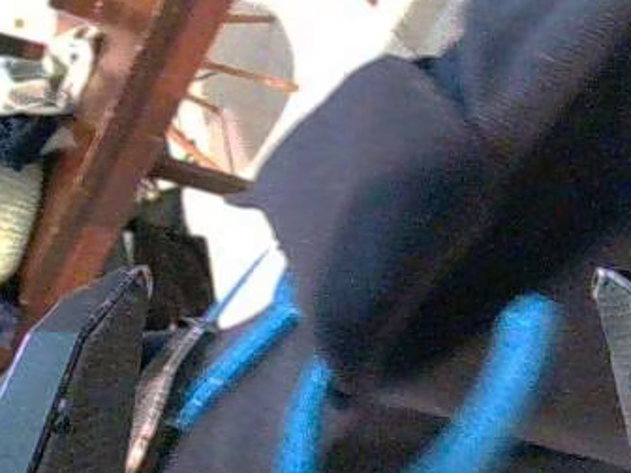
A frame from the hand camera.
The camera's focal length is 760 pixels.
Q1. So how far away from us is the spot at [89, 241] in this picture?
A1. 881 millimetres

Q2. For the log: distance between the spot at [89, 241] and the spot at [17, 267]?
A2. 122 millimetres

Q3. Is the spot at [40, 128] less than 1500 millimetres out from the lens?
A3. yes

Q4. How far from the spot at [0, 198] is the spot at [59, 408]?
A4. 875 millimetres

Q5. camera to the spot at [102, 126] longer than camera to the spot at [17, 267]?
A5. no

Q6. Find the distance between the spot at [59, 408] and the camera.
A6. 78 millimetres

